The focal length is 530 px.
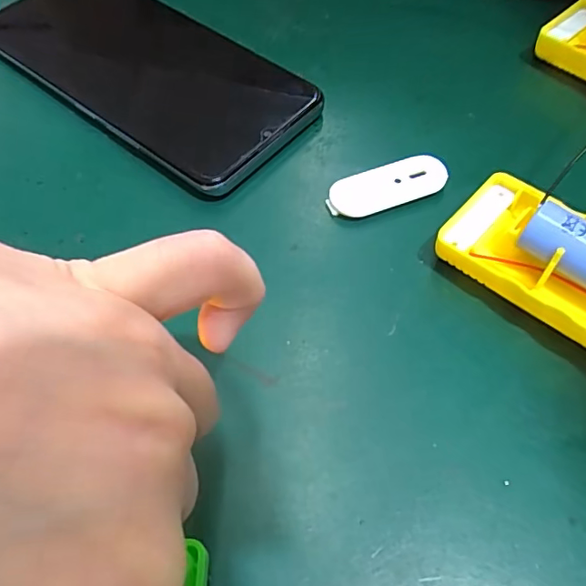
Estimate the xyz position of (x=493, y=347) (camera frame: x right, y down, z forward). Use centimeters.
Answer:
(6.9, 1.9, 18.3)

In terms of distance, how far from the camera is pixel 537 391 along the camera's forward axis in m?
0.17

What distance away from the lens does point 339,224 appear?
20.9cm

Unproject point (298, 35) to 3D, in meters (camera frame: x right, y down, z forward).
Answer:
(0.003, -0.131, 0.269)

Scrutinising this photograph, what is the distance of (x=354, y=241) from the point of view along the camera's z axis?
0.20 metres

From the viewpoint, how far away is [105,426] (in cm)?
7.8

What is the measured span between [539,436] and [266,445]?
3.38 inches

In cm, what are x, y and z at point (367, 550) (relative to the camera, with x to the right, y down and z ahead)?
(2.1, 7.3, 15.1)

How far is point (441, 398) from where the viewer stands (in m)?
0.17

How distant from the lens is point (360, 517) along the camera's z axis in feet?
0.51

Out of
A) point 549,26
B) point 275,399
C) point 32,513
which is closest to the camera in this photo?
point 32,513

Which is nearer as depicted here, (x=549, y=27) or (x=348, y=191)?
(x=348, y=191)

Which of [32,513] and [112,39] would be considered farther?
[112,39]

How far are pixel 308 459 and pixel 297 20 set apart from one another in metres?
0.22

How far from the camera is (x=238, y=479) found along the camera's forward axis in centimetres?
16.2

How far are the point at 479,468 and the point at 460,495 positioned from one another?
0.034ft

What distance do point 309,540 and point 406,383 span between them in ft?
0.19

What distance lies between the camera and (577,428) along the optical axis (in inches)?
6.64

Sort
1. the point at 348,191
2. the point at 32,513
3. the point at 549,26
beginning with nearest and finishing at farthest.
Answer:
the point at 32,513
the point at 348,191
the point at 549,26

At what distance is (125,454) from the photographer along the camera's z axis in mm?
78

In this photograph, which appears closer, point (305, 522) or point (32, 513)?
point (32, 513)

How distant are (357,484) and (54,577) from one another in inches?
4.18
